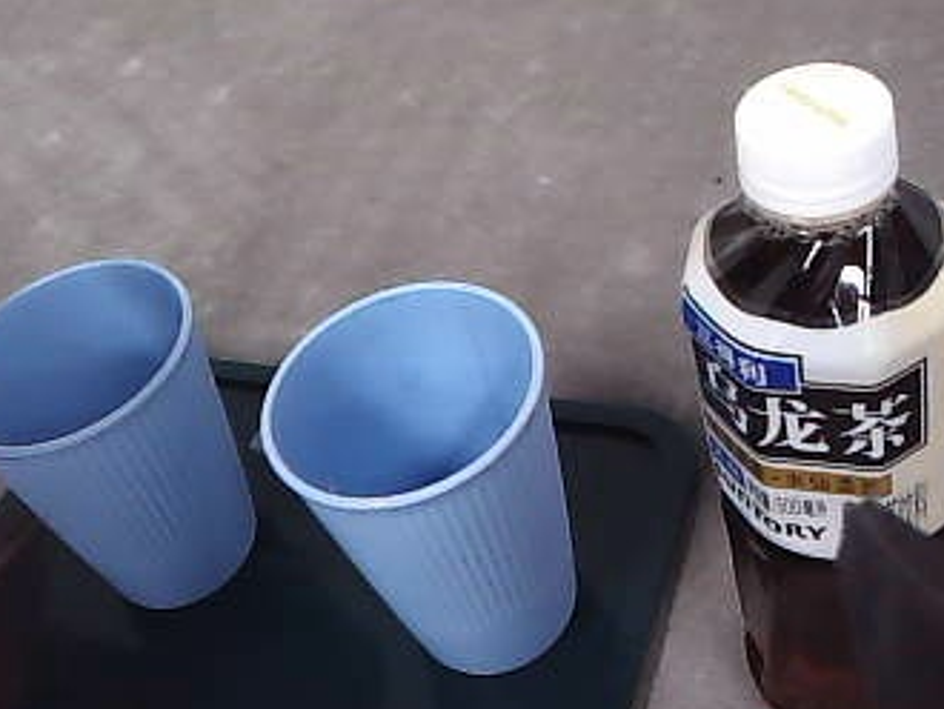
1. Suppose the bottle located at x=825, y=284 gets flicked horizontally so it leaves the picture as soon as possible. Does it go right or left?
right
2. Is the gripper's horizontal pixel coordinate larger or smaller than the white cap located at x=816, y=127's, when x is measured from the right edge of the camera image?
larger
